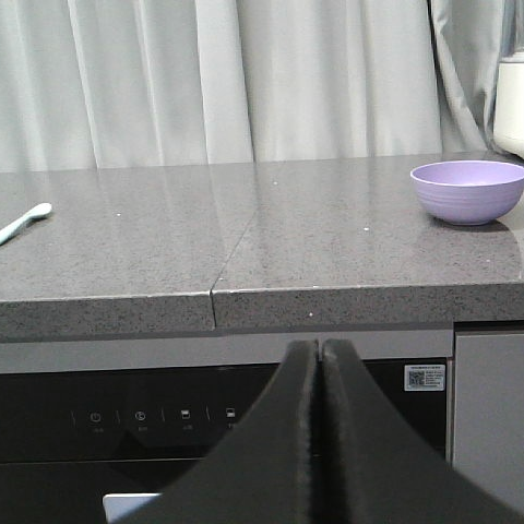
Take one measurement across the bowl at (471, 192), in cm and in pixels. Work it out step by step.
Actual size ≈ 11.6 cm
Edge pixels: (416, 192), (522, 192)
Apparent size = 522 - 416 = 106 px
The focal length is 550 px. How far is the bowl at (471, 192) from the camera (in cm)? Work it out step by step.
Distance = focal length * actual size / apparent size = 550 * 11.6 / 106 = 60.2 cm
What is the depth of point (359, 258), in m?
0.569
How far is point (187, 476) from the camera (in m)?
0.069
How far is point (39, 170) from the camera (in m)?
1.148
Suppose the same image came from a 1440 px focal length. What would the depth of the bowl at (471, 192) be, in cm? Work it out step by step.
Distance = focal length * actual size / apparent size = 1440 * 11.6 / 106 = 157.6 cm
